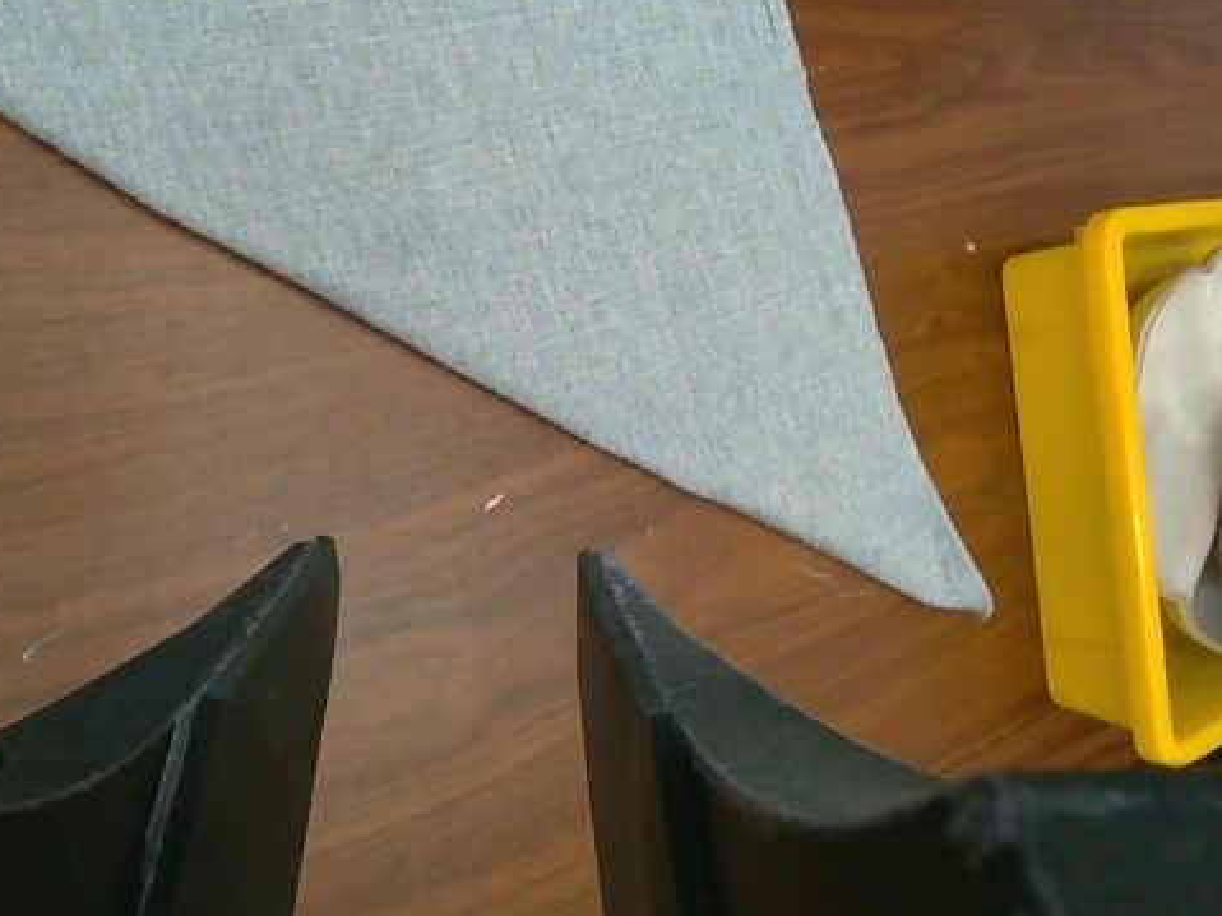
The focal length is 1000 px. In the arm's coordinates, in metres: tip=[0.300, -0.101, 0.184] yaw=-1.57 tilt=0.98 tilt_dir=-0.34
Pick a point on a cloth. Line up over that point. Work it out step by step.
Cloth: pixel (445, 47)
Spot straight below the gripper: (221, 513)
Offset right in the image ≈ 0.070 m
Offset up in the image ≈ 0.156 m
Image right, in the arm's axes = (cos(yaw), sin(yaw)) = (cos(-1.57), sin(-1.57)) = (0.001, -1.000)
Image up, in the arm's axes = (-sin(yaw), cos(yaw)) = (1.000, 0.001)
Move = offset right × image right + offset up × image up = 0.070 × (0.001, -1.000) + 0.156 × (1.000, 0.001) = (0.156, -0.070) m
New position = tip + move = (0.300, -0.101) + (0.156, -0.070) = (0.456, -0.171) m
Length of the move = √(0.156² + (-0.070)²) = 0.171 m
Already lined up (within 0.02 m)? 0.171 ≥ 0.02, so no
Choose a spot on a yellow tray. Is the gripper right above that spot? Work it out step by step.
Yellow tray: pixel (1118, 667)
Spot straight below the gripper: (221, 513)
Offset right in the image ≈ 0.391 m
Offset up in the image ≈ -0.076 m
Image right, in the arm's axes = (cos(yaw), sin(yaw)) = (cos(-1.57), sin(-1.57)) = (0.001, -1.000)
Image up, in the arm's axes = (-sin(yaw), cos(yaw)) = (1.000, 0.001)
Move = offset right × image right + offset up × image up = 0.391 × (0.001, -1.000) + (-0.076) × (1.000, 0.001) = (-0.076, -0.391) m
New position = tip + move = (0.300, -0.101) + (-0.076, -0.391) = (0.224, -0.492) m
Length of the move = √((-0.076)² + (-0.391)²) = 0.398 m
Lined up (within 0.02 m)? 0.398 ≥ 0.02, so no
